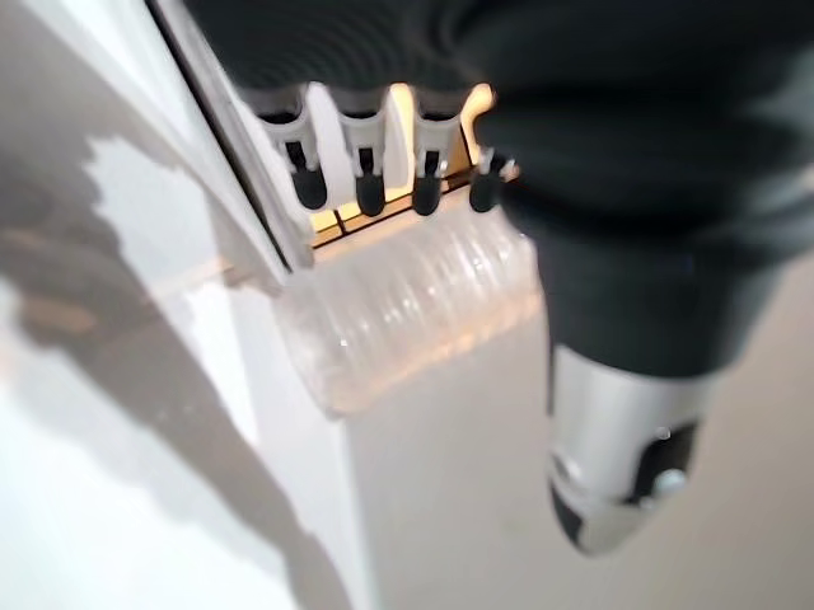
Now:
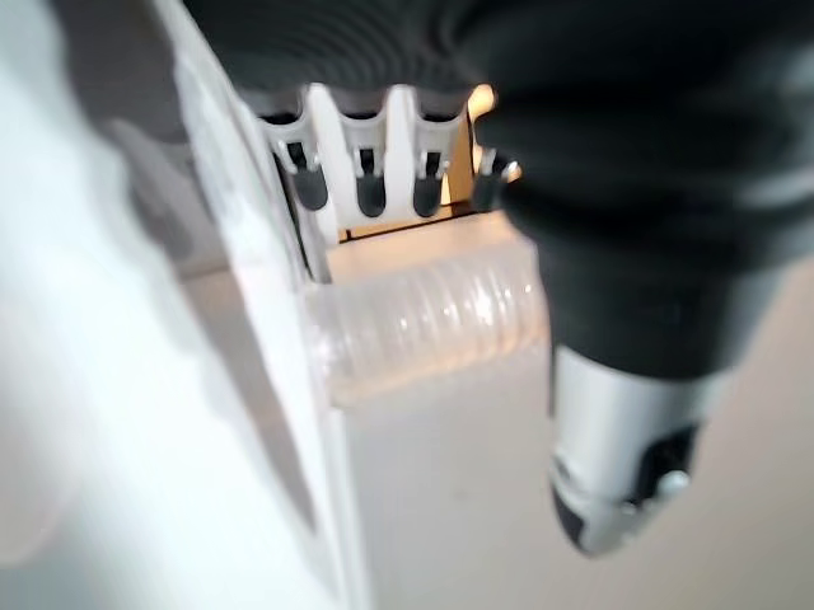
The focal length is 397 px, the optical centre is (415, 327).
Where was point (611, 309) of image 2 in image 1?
on the gripper
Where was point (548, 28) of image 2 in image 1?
on the gripper
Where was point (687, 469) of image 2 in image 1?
on the gripper
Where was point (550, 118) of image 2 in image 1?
on the gripper
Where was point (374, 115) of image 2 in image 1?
on the gripper
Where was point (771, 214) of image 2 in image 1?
on the gripper
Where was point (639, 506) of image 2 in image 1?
on the gripper
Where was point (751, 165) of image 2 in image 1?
on the gripper
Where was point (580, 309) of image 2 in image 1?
on the gripper
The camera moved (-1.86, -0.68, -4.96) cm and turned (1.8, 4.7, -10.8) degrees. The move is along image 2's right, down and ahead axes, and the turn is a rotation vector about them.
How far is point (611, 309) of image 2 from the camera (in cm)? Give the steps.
Match in image 1: it moves with the camera, so can't triangulate
Estimated depth ≈ 5.8 cm
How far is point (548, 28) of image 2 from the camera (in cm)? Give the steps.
Match in image 1: it moves with the camera, so can't triangulate
Estimated depth ≈ 4.6 cm
